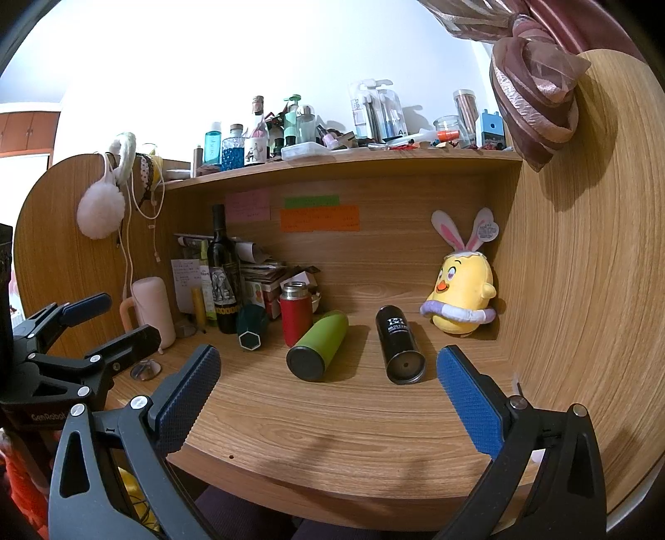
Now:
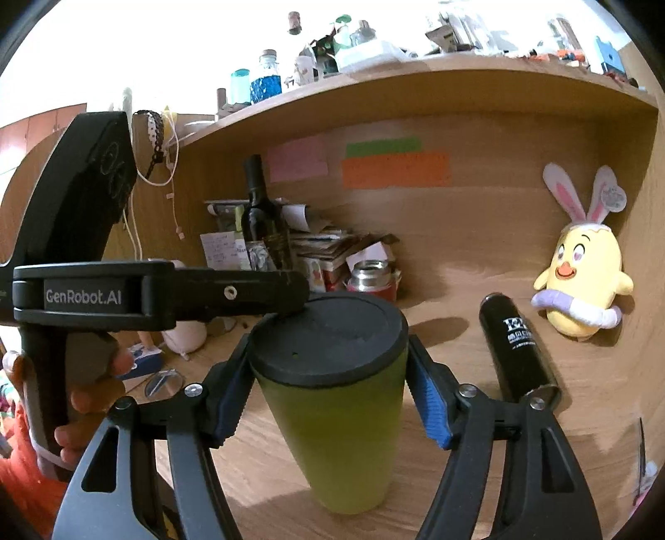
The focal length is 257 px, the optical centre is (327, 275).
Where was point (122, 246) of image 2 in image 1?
[114, 265]
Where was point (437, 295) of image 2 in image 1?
[349, 311]
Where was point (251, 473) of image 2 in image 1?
[218, 413]
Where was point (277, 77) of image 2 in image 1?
[242, 149]
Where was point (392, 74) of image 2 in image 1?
[314, 163]
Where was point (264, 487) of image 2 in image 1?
[228, 420]
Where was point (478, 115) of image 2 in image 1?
[383, 178]
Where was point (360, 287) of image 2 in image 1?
[288, 298]
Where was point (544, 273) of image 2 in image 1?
[432, 291]
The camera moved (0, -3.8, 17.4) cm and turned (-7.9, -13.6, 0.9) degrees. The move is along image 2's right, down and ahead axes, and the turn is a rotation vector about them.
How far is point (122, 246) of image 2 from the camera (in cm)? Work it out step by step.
Match in image 1: (114, 265)
Lens distortion: too large to triangulate
Depth by eye: about 33.7 cm
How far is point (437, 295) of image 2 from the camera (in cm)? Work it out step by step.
Match in image 1: (349, 311)
Lens distortion: too large to triangulate
Depth by eye: about 48.4 cm
